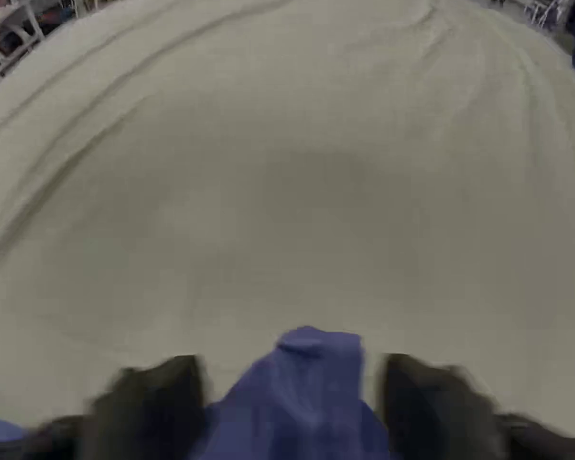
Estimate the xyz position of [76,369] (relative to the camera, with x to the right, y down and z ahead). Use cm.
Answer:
(-12.4, 7.9, 11.2)

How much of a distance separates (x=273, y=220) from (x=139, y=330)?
9.5 cm

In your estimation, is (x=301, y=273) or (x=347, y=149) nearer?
(x=301, y=273)

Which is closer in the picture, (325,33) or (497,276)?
(497,276)

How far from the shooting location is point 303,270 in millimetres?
136

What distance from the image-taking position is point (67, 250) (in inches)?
5.84

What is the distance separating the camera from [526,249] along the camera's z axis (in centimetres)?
13.2

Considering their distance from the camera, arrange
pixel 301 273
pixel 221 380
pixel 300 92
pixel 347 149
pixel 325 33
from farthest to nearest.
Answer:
pixel 325 33
pixel 300 92
pixel 347 149
pixel 301 273
pixel 221 380

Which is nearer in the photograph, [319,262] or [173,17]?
[319,262]

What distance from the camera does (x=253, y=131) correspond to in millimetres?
185

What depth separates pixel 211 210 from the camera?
0.510 feet

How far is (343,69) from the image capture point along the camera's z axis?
22.3cm

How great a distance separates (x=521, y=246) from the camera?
0.436 feet

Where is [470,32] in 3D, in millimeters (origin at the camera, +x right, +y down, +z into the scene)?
(303, -338, 307)

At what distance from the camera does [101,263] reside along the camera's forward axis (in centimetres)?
14.3

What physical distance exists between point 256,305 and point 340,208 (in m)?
0.070

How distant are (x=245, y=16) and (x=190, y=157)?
0.288m

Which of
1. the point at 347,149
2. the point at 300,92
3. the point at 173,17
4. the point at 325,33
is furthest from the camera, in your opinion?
the point at 173,17

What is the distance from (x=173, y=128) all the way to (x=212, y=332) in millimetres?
157

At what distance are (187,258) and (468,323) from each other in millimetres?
155

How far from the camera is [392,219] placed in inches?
5.78

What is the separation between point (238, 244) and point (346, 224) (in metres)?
0.060

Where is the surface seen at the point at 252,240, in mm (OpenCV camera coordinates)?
(-19, 5, 145)
